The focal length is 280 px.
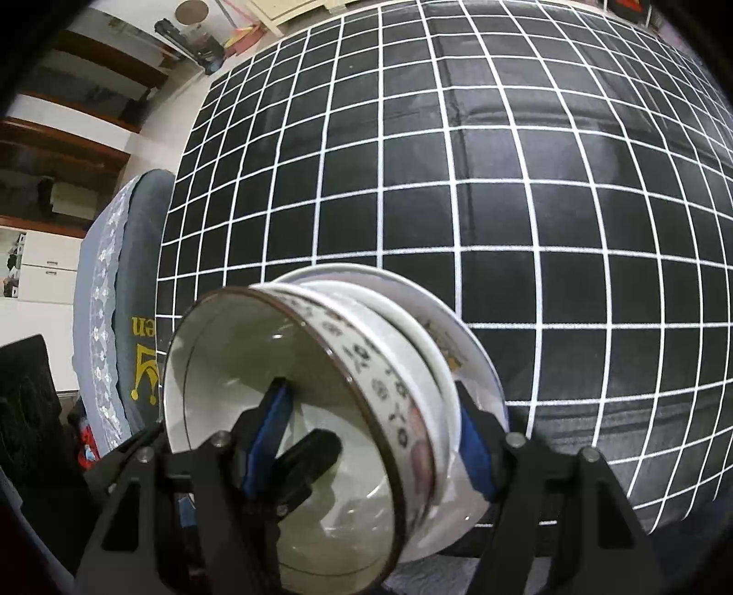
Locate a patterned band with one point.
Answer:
[380, 366]

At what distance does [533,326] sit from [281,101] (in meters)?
0.336

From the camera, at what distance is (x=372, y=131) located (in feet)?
0.661

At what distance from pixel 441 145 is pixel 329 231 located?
0.112m

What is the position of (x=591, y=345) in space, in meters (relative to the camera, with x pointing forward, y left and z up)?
(0.143, -0.150, -0.023)

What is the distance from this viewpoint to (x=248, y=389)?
5.53 inches

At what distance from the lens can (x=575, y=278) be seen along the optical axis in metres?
0.149

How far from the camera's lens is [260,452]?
79 mm

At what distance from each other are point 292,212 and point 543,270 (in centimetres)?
20.3

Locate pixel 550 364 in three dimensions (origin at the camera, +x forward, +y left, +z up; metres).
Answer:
(0.154, -0.120, -0.035)

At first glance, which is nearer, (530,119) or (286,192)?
(530,119)

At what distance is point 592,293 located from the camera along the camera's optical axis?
0.144 metres

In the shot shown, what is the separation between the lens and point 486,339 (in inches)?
6.76

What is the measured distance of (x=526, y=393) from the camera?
6.27 inches

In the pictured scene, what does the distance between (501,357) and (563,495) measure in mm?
113

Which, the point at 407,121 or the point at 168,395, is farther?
the point at 407,121

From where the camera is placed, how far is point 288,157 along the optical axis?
232 millimetres

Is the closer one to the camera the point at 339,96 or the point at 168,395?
the point at 168,395

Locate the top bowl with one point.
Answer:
[275, 366]
